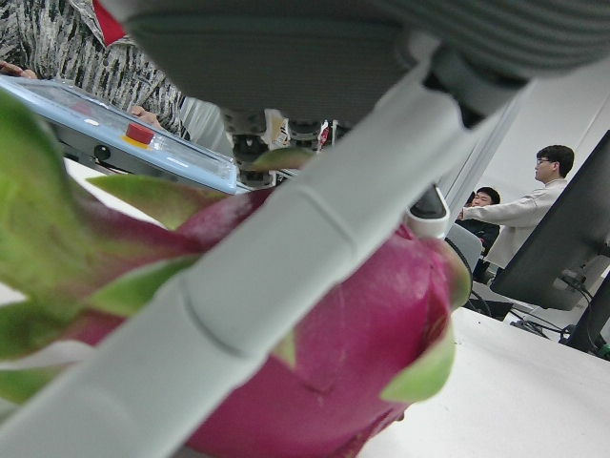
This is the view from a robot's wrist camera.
the surface at (128, 301)/the surface at (226, 265) closer to camera: surface at (226, 265)
farther from camera (the surface at (131, 82) vs the surface at (224, 299)): surface at (131, 82)
the surface at (511, 420) camera range (inches): 12.8
3D dist the surface at (226, 265) to the surface at (128, 301) (inches): 1.7
Distance (the surface at (408, 143), the surface at (131, 82)) (inches): 53.6
direct distance the surface at (511, 420)–the surface at (276, 393) (inches): 11.0
